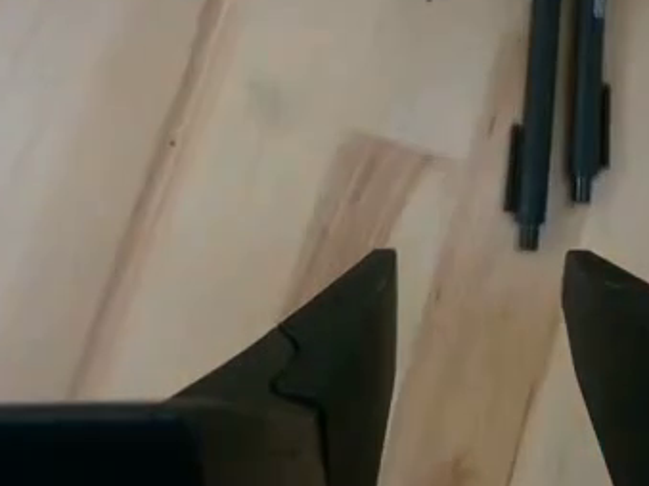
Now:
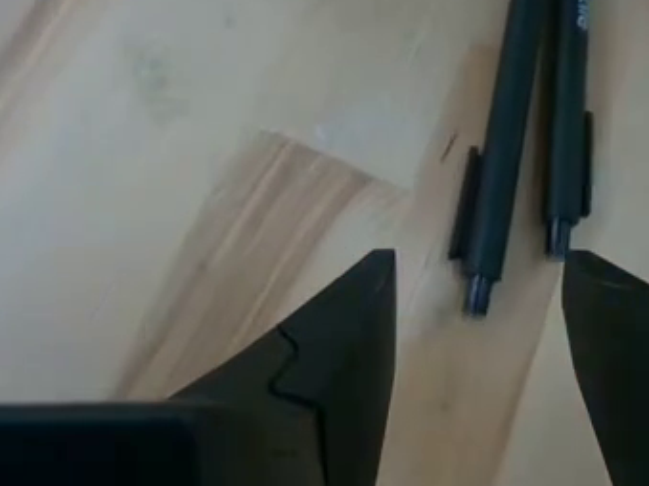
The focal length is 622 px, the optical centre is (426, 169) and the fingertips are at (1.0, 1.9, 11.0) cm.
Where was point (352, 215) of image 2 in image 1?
[423, 186]
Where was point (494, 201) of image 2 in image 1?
[534, 165]
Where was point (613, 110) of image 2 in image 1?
[627, 75]
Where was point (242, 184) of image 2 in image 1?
[343, 172]
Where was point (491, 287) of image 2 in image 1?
[538, 228]
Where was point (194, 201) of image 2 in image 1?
[311, 189]
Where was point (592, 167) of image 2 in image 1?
[611, 126]
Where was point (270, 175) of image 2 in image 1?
[362, 163]
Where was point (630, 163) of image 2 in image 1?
[644, 117]
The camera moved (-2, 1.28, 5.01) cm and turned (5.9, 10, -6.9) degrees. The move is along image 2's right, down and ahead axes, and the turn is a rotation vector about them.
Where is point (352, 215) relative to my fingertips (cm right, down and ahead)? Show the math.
In image 1: (423, 186)
Lens distortion: small
Corrected for the turn = (423, 186) rotated by (-5.9, -10, 6.9) degrees = (307, 244)
Parallax in x = 307 - 352 = -45 px
Pixels from centre = 307 - 426 = -119 px
Depth = (focal length * move right - pixels from centre * move ahead) / parallax = (622 * (-2) - (-119) * 5.01) / (-45) = (-1244 - (-596.19)) / (-45) = -647.81 / (-45) = 14.4 cm
Right of the camera = (x - centre x) * depth / focal length = (352 - 426) * 14.4 / 622 = -1.7 cm
Down from the camera = (y - centre y) * depth / focal length = (215 - 169) * 14.4 / 622 = 1.1 cm
From the fingertips = (right, down, depth) - fingertips = (-1.7, 1.1, 14.4) - (1.0, 1.9, 11.0) = (-2.7, -0.8, 3.4) cm
Between the fingers? no
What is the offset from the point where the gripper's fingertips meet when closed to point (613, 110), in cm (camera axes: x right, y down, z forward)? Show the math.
In image 1: (627, 75)
Lens distortion: small
Corrected for the turn = (627, 75) rotated by (-5.9, -10, 6.9) degrees = (517, 159)
Parallax in x = 517 - 613 = -96 px
Pixels from centre = 517 - 426 = 91 px
Depth = (focal length * move right - pixels from centre * move ahead) / parallax = (622 * (-2) - 91 * 5.01) / (-96) = (-1244 - 455.91) / (-96) = -1699.91 / (-96) = 17.7 cm
Right of the camera = (x - centre x) * depth / focal length = (613 - 426) * 17.7 / 622 = 5.3 cm
Down from the camera = (y - centre y) * depth / focal length = (110 - 169) * 17.7 / 622 = -1.7 cm
From the fingertips = (right, down, depth) - fingertips = (5.3, -1.7, 17.7) - (1.0, 1.9, 11.0) = (4.3, -3.6, 6.7) cm
Between the fingers? no
